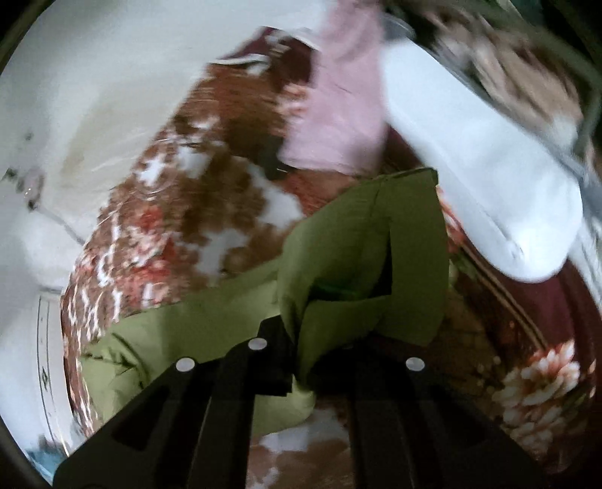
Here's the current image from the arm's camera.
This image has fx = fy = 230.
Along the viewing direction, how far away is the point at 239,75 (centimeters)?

About 44.4 cm.

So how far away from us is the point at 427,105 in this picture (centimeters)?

23.2 cm.

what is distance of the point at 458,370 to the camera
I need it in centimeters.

About 17.3 cm.

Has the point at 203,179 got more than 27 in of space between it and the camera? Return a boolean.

false

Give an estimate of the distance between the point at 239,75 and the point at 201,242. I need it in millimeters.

The distance is about 417 mm.

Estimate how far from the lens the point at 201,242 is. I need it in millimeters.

426 mm from the camera.

